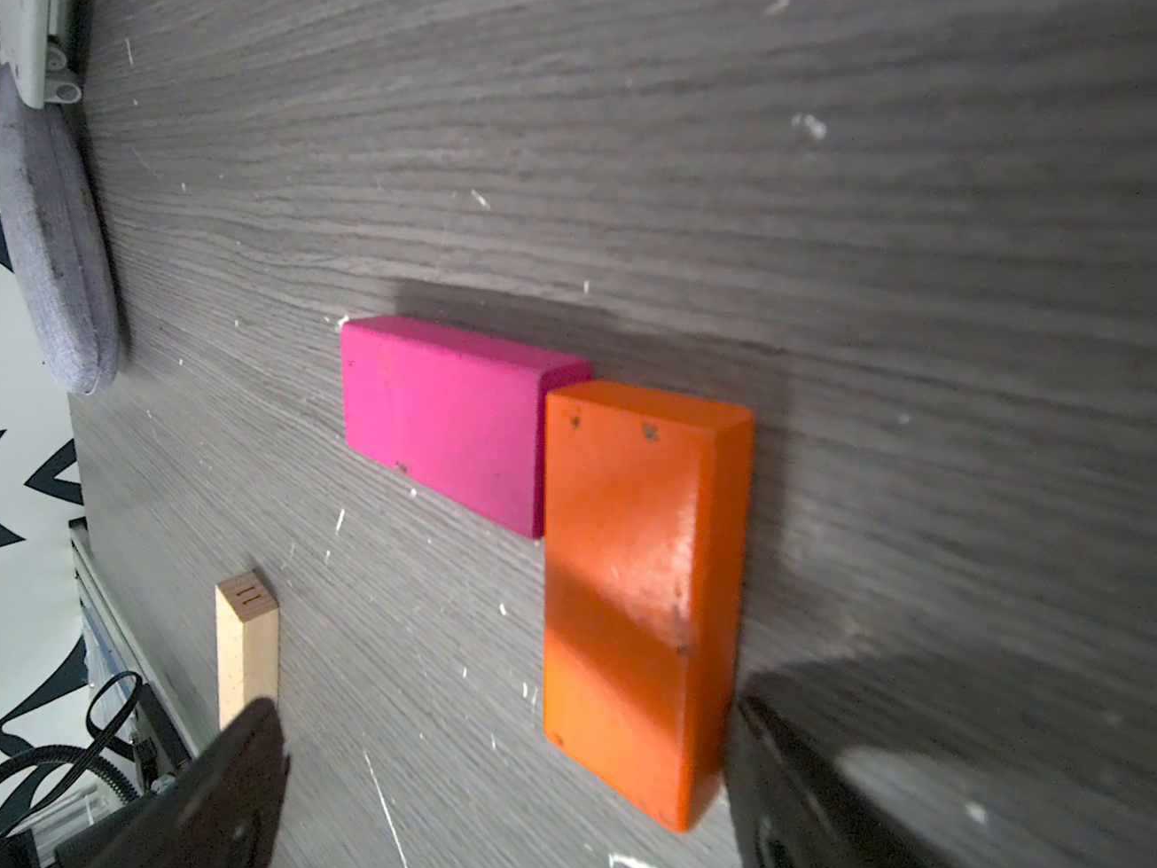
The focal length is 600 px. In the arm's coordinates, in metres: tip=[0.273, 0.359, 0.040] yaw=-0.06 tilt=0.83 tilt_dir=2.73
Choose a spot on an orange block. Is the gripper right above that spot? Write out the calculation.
Orange block: pixel (650, 457)
Spot straight below the gripper: (561, 693)
Error right in the image ≈ 0.015 m
Error up in the image ≈ 0.044 m
Image right, in the arm's axes = (cos(yaw), sin(yaw)) = (cos(-0.06), sin(-0.06)) = (0.998, -0.060)
Image up, in the arm's axes = (-sin(yaw), cos(yaw)) = (0.060, 0.998)
Move = error right · image right + error up · image up = 0.015 · (0.998, -0.060) + 0.044 · (0.060, 0.998) = (0.018, 0.043) m
Target = tip + move = (0.273, 0.359) + (0.018, 0.043) = (0.291, 0.402) m
Length of the move = √(0.018² + 0.043²) = 0.047 m
Lined up (within 0.02 m)? 0.047 ≥ 0.02, so no
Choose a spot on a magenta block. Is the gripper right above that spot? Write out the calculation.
Magenta block: pixel (449, 390)
Spot straight below the gripper: (561, 693)
Error right in the image ≈ -0.027 m
Error up in the image ≈ 0.045 m
Image right, in the arm's axes = (cos(yaw), sin(yaw)) = (cos(-0.06), sin(-0.06)) = (0.998, -0.060)
Image up, in the arm's axes = (-sin(yaw), cos(yaw)) = (0.060, 0.998)
Move = error right · image right + error up · image up = -0.027 · (0.998, -0.060) + 0.045 · (0.060, 0.998) = (-0.024, 0.047) m
Target = tip + move = (0.273, 0.359) + (-0.024, 0.047) = (0.249, 0.406) m
Length of the move = √((-0.024)² + 0.047²) = 0.053 m
Lined up (within 0.02 m)? 0.053 ≥ 0.02, so no
